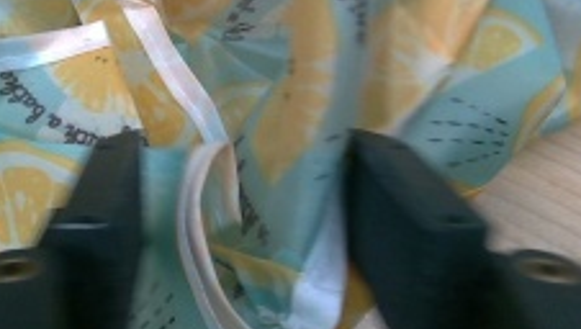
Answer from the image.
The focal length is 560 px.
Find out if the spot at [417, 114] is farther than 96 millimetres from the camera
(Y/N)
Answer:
Y
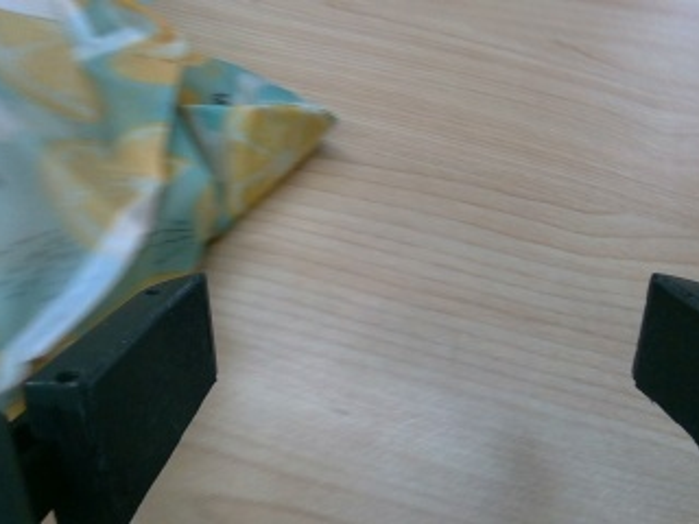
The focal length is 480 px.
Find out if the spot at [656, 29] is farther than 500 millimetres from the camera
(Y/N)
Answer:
N
